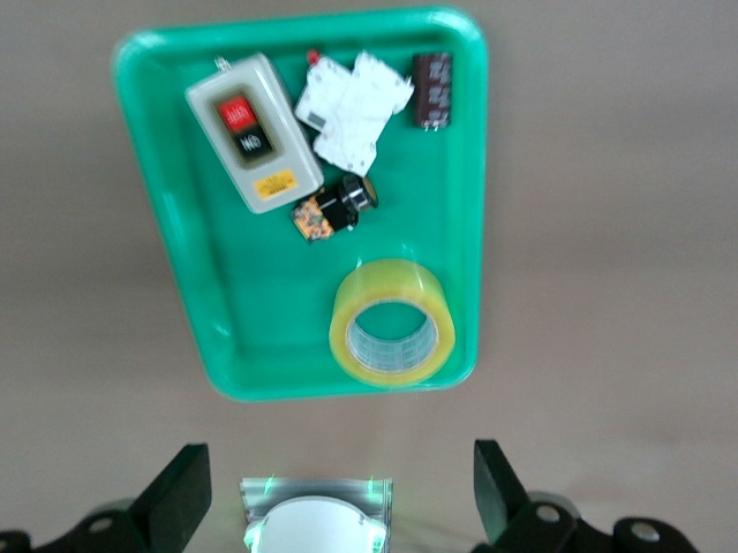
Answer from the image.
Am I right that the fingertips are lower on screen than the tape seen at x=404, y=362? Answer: Yes.
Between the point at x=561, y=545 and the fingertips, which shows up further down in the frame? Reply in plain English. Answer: The point at x=561, y=545 is further down in the frame.
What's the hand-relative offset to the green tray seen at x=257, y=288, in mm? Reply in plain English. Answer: 99 mm left, 32 mm up and 264 mm forward in the hand's frame.
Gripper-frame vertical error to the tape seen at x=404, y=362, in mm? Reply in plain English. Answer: The TCP, moving up or down in the end effector's frame to center on the tape seen at x=404, y=362, needs to go 37 mm down.
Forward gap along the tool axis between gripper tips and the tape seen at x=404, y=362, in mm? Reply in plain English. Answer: I'd say 258 mm.
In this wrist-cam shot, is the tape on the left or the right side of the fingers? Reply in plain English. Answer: Right, as far as I can tell.
